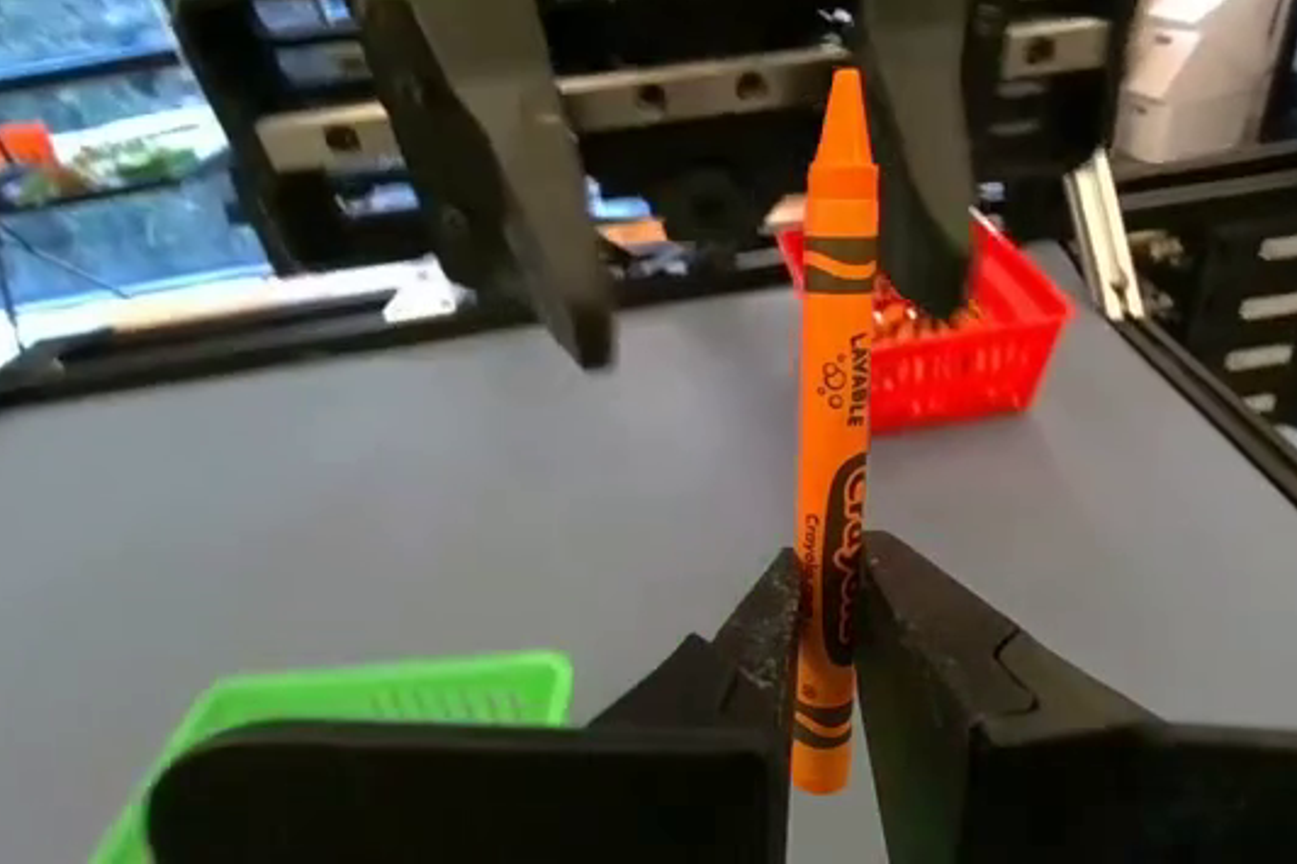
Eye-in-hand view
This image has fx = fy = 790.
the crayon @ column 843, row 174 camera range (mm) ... 82
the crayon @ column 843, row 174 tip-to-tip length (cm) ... 8.7
